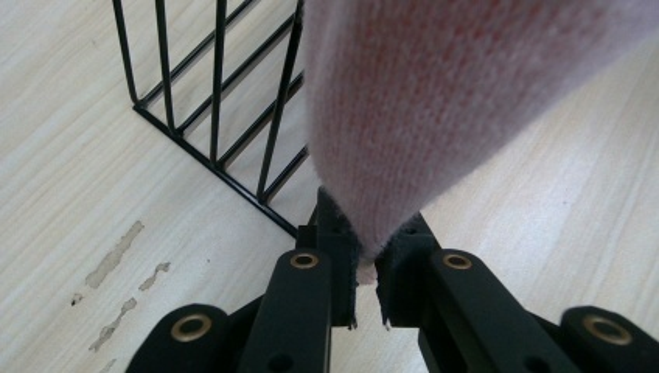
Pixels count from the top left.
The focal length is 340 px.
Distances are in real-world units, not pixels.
Judging from the image, how far is the point at (487, 237) from the point at (288, 129)?
124 millimeters
Find the distance between the point at (620, 106) and the point at (638, 258).
90 millimeters
What's the depth to the point at (202, 80)?
208 millimeters
How far away from the viewer does the point at (288, 129) sit?
196 millimeters
